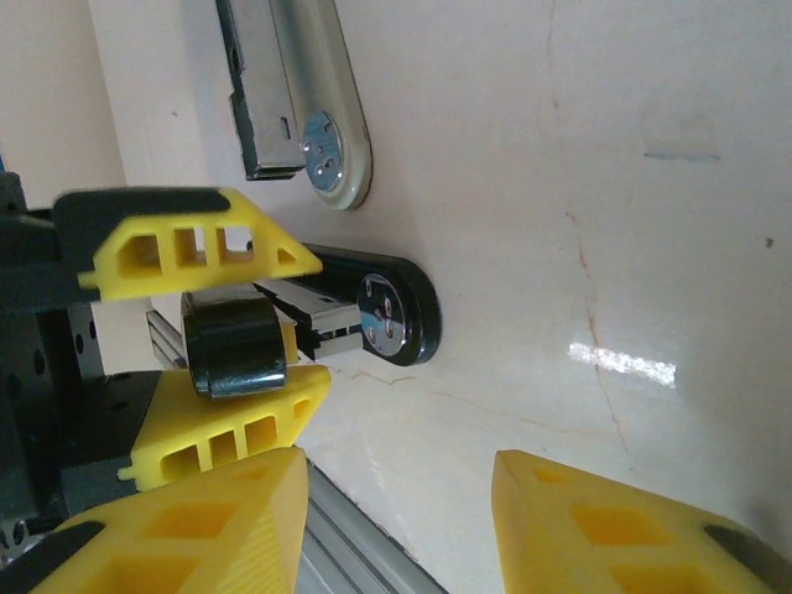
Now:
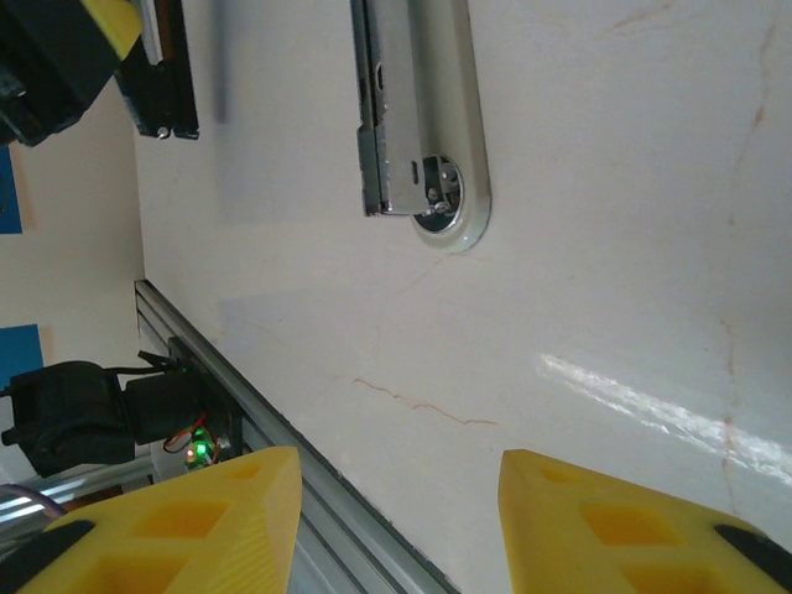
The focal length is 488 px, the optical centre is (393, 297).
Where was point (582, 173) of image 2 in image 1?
[432, 94]
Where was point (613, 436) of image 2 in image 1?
[505, 364]
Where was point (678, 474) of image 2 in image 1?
[563, 391]
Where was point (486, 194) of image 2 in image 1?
[364, 139]
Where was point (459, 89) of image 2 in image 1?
[326, 41]
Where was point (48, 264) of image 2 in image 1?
hidden
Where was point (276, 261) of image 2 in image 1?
hidden
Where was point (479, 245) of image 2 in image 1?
[371, 195]
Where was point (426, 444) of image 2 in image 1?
[368, 414]
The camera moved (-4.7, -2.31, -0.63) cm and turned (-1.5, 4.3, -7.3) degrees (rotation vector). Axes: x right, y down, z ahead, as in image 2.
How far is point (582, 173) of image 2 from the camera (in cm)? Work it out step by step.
In image 1: (432, 94)
Lens distortion: small
With the camera's turn undone = (432, 94) rotated by (1.5, -4.3, 7.3) degrees = (422, 84)
Parallax in x = 422 - 582 = -160 px
Pixels from centre = 422 - 393 = 29 px
Depth = (focal length × move right - pixels from centre × move ahead) / parallax = (488 × (-4.7) - 29 × (-0.63)) / (-160) = (-2293.6 - (-18.27)) / (-160) = -2275.33 / (-160) = 14.2 cm
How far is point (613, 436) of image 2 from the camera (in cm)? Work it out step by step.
In image 1: (505, 364)
Lens distortion: small
With the camera's turn undone = (505, 364) rotated by (1.5, -4.3, 7.3) degrees = (458, 361)
Parallax in x = 458 - 613 = -155 px
Pixels from centre = 458 - 393 = 65 px
Depth = (focal length × move right - pixels from centre × move ahead) / parallax = (488 × (-4.7) - 65 × (-0.63)) / (-155) = (-2293.6 - (-40.95)) / (-155) = -2252.65 / (-155) = 14.5 cm
